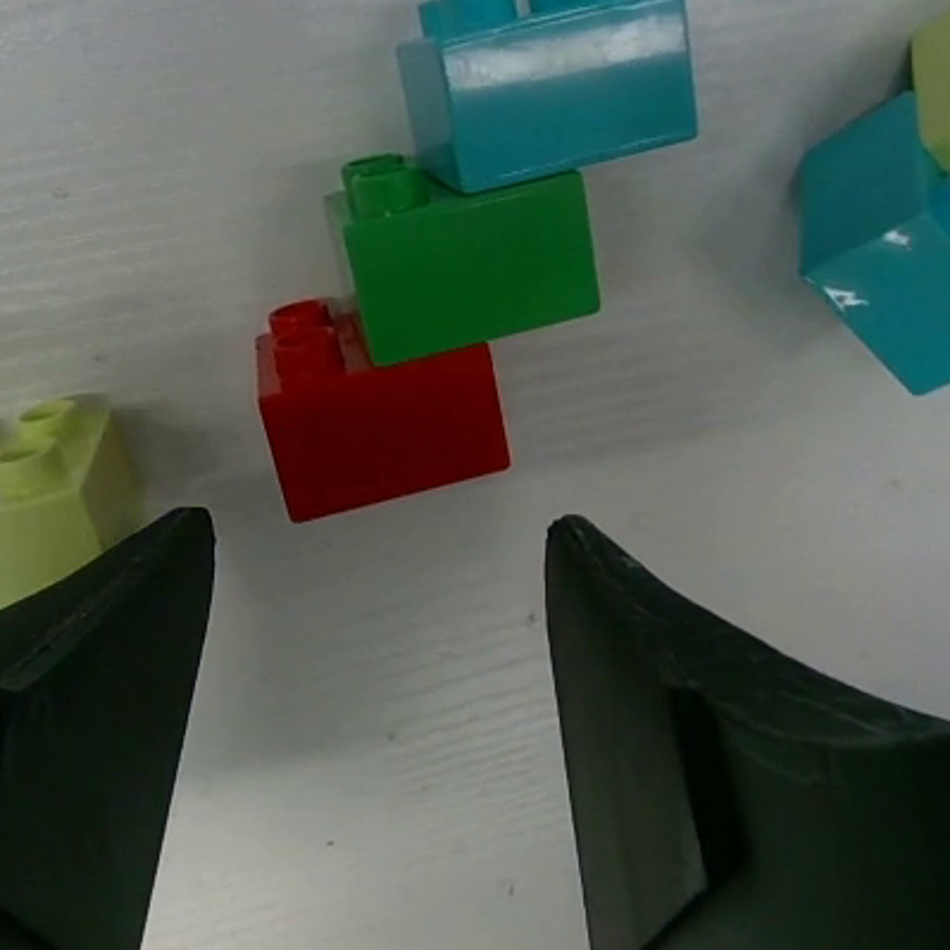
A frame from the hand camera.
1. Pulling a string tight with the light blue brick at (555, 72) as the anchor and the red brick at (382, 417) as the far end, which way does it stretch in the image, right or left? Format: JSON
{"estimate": "left"}
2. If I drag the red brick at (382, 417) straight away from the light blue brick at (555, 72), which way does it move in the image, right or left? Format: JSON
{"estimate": "left"}
